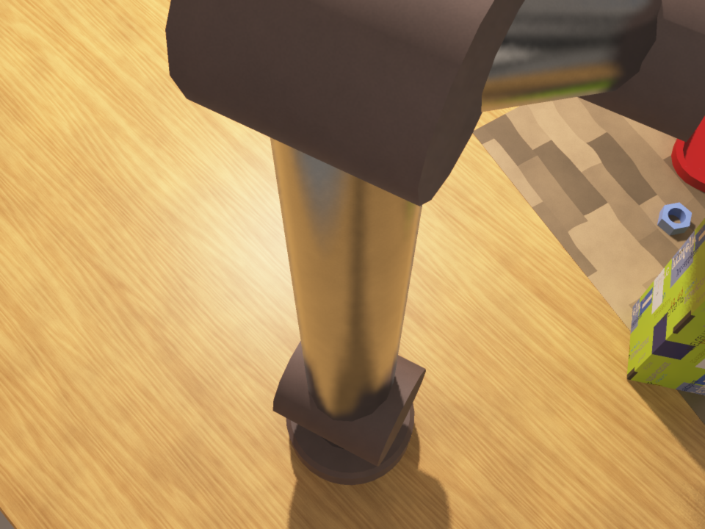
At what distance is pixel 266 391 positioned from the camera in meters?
0.734

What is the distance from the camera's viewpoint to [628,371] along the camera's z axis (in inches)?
29.03

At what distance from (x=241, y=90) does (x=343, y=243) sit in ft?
0.330

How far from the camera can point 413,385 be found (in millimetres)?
599

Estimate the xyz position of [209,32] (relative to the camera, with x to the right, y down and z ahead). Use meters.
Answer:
(-0.042, -0.067, 0.247)

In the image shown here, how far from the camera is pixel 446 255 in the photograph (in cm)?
78.9

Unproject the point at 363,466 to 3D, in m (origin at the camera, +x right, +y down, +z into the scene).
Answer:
(0.009, 0.160, 0.672)

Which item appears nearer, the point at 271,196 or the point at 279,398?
the point at 279,398

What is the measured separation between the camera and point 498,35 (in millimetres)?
260

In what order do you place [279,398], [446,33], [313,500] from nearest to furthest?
[446,33]
[279,398]
[313,500]

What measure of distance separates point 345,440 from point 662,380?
0.964 ft

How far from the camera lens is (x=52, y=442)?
71.5 centimetres

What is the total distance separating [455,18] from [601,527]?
56.5cm

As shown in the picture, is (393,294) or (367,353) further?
(367,353)

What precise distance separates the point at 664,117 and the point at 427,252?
1.473ft

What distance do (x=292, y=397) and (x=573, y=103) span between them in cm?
44.9

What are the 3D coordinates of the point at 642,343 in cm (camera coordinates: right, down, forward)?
(24.3, 6.6, 71.0)

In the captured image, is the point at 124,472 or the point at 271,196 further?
the point at 271,196

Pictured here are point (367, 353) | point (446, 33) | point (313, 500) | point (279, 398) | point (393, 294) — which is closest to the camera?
point (446, 33)

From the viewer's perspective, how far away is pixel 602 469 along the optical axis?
70.7cm

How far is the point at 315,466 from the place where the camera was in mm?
675

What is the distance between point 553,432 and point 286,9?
56.1 centimetres

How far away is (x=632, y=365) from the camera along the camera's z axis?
727 mm
